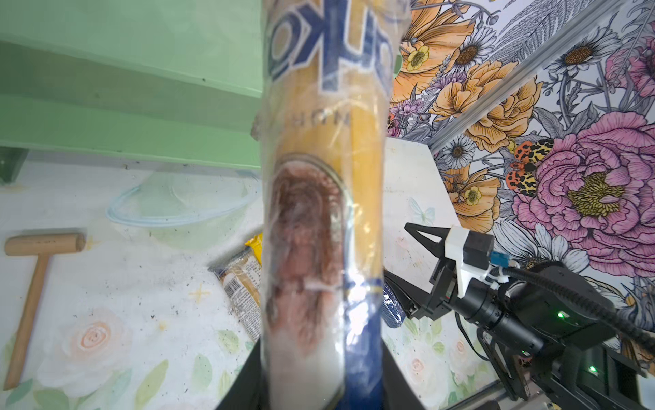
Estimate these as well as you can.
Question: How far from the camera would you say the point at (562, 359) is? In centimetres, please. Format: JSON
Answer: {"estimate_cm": 26.4}

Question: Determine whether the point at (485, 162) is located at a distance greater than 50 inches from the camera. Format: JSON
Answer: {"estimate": false}

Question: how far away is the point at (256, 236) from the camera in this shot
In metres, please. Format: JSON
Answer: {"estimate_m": 0.485}

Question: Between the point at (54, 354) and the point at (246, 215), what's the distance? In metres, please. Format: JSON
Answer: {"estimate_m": 0.315}

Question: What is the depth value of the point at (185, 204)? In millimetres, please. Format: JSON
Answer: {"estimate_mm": 454}

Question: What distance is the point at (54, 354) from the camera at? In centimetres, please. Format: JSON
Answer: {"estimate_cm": 30.6}

